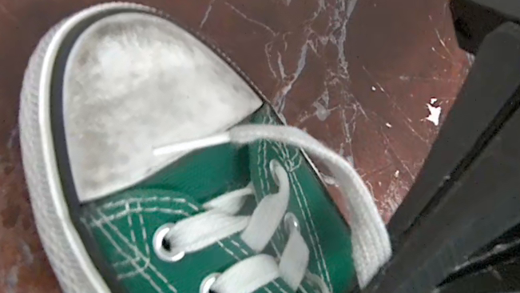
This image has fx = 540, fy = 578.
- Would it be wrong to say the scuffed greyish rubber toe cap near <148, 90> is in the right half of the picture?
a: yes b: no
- a: yes
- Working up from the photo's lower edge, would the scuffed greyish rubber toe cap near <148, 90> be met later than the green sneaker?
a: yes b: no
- a: yes
